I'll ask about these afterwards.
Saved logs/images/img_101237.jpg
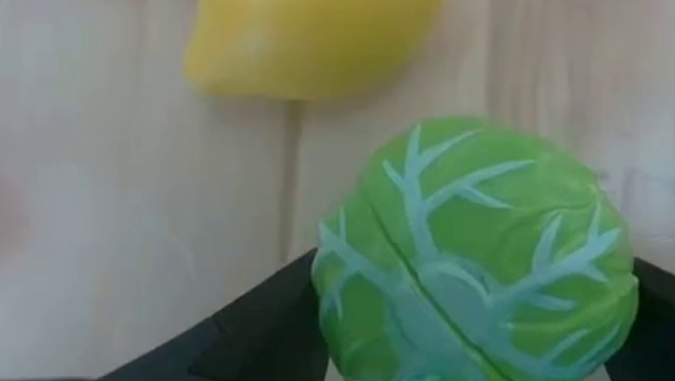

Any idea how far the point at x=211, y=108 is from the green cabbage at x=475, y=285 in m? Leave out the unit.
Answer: 0.089
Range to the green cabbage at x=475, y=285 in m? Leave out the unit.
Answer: 0.072
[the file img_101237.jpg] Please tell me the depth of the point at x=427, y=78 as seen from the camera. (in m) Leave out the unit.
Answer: 0.126
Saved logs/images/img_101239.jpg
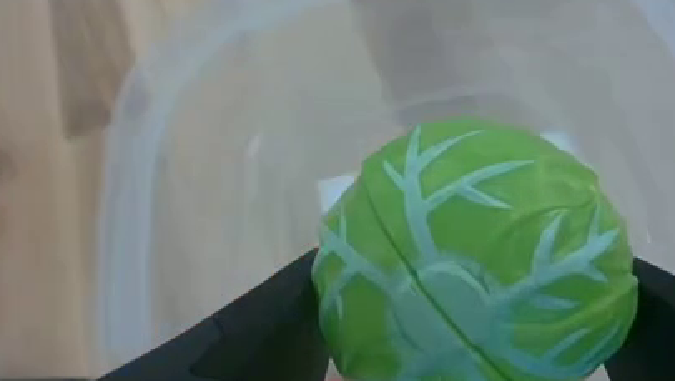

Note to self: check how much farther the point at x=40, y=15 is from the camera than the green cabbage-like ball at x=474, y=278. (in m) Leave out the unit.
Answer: 0.195
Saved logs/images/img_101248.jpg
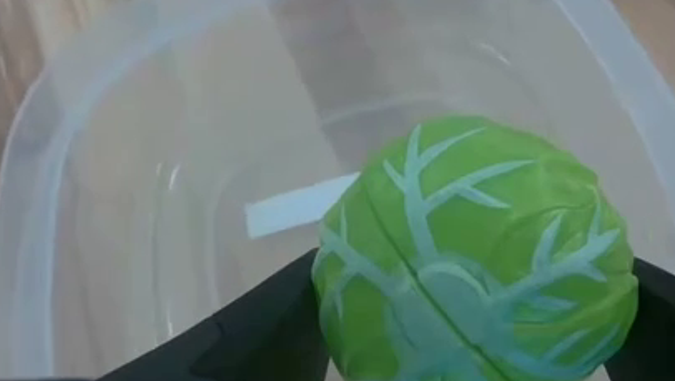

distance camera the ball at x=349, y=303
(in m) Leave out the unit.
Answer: 0.081
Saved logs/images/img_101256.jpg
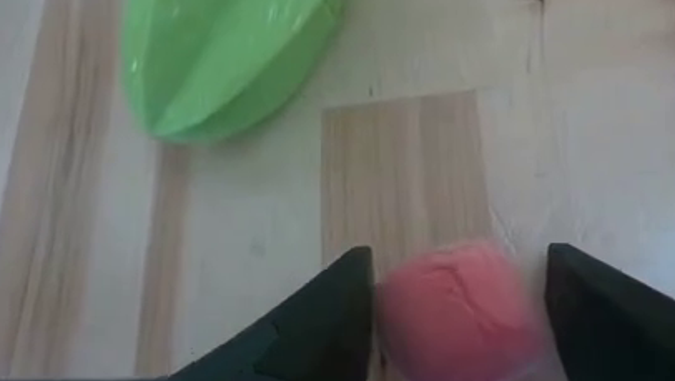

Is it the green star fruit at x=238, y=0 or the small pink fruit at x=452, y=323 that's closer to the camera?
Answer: small pink fruit
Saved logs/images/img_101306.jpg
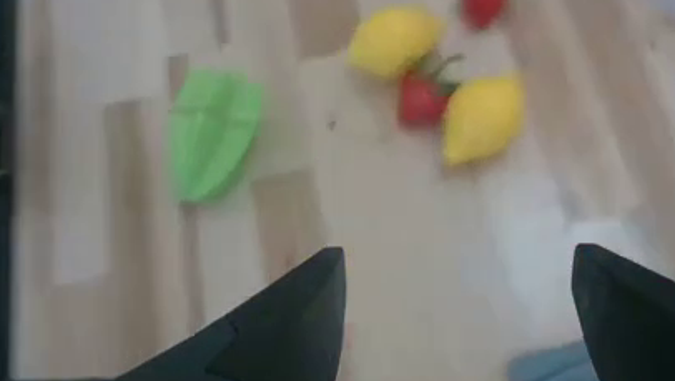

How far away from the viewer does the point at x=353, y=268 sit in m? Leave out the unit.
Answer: 0.311
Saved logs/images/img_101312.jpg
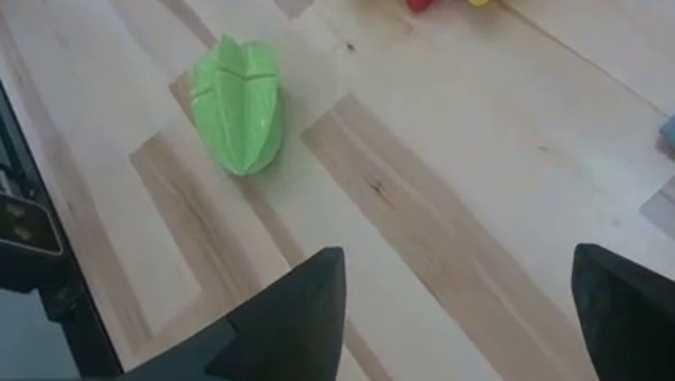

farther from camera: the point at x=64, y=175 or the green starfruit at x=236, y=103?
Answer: point at x=64, y=175
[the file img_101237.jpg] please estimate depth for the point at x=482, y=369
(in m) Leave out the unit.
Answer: 0.074
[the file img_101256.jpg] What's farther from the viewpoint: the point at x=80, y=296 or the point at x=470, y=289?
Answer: point at x=80, y=296
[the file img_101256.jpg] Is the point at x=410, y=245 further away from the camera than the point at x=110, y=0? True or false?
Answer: false
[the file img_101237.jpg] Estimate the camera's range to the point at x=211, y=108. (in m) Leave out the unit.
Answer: 0.139
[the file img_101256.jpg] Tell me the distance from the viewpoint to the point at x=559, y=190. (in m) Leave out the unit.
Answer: 0.112
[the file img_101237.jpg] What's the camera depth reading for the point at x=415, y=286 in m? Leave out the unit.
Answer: 0.076
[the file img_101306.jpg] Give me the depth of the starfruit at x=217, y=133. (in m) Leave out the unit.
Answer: 0.314
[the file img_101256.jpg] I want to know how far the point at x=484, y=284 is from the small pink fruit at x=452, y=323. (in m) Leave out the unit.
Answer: 0.009
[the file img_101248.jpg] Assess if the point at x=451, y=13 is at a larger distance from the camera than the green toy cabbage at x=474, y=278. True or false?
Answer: true
